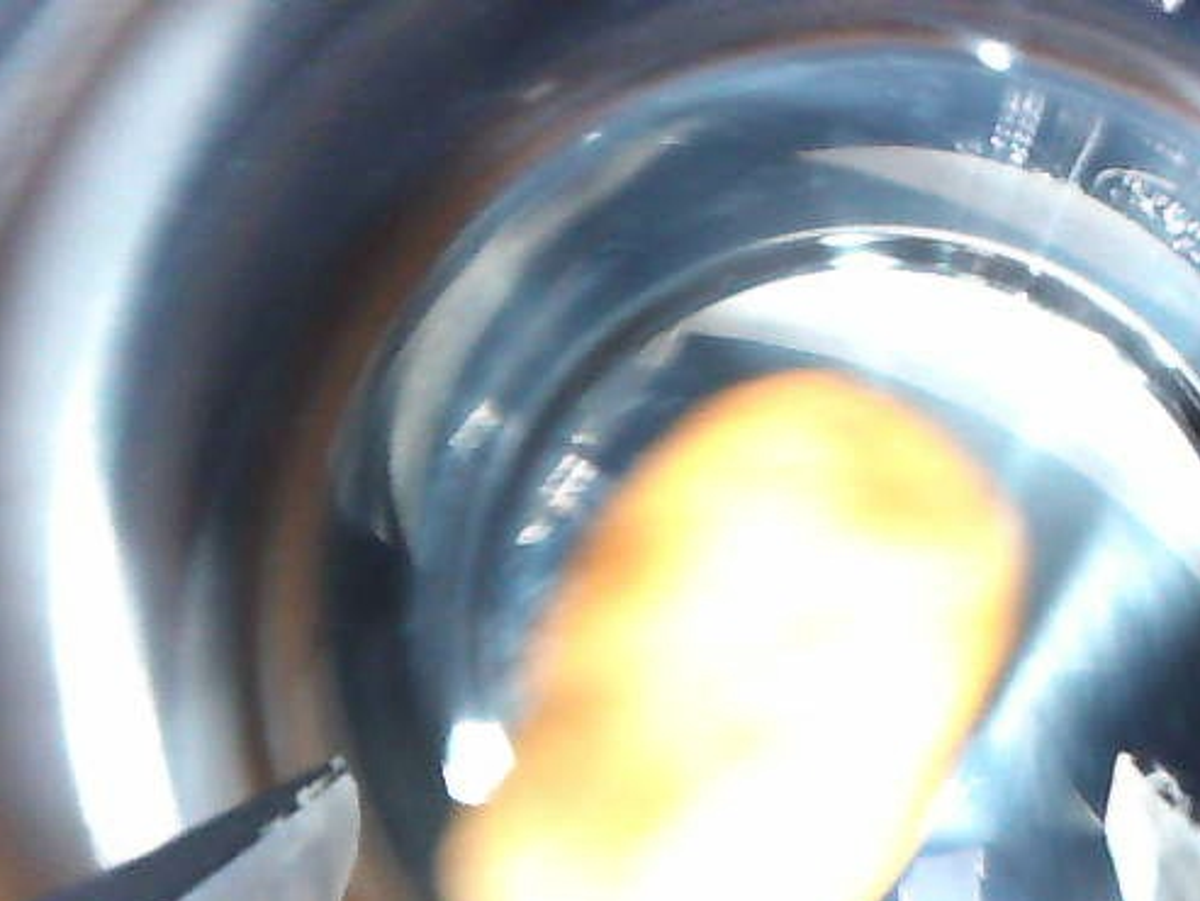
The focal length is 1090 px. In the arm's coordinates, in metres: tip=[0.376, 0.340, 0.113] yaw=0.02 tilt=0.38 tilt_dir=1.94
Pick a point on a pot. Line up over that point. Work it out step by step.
Pot: pixel (205, 366)
Where the gripper would land: (781, 752)
Offset right in the image ~ -0.082 m
Offset up in the image ~ 0.055 m
Image right, in the arm's axes = (cos(yaw), sin(yaw)) = (cos(0.02), sin(0.02)) = (1.000, 0.020)
Image up, in the arm's axes = (-sin(yaw), cos(yaw)) = (-0.020, 1.000)
Move = offset right * image right + offset up * image up = -0.082 * (1.000, 0.020) + 0.055 * (-0.020, 1.000) = (-0.083, 0.053) m
Target = tip + move = (0.376, 0.340) + (-0.083, 0.053) = (0.293, 0.393) m
Distance to move = sqrt((-0.083)**2 + 0.053**2) = 0.098 m
Lined up before the move (within 0.02 m)? 0.098 >= 0.02, so no
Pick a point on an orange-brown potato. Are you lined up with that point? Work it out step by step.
Orange-brown potato: pixel (750, 695)
Where the gripper would land: (781, 752)
Offset right in the image ~ -0.005 m
Offset up in the image ~ 0.008 m
Image right, in the arm's axes = (cos(yaw), sin(yaw)) = (cos(0.02), sin(0.02)) = (1.000, 0.020)
Image up, in the arm's axes = (-sin(yaw), cos(yaw)) = (-0.020, 1.000)
Move = offset right * image right + offset up * image up = -0.005 * (1.000, 0.020) + 0.008 * (-0.020, 1.000) = (-0.005, 0.008) m
Target = tip + move = (0.376, 0.340) + (-0.005, 0.008) = (0.371, 0.348) m
Distance to move = sqrt((-0.005)**2 + 0.008**2) = 0.009 m
Lined up (within 0.02 m)? 0.009 < 0.02, so yes
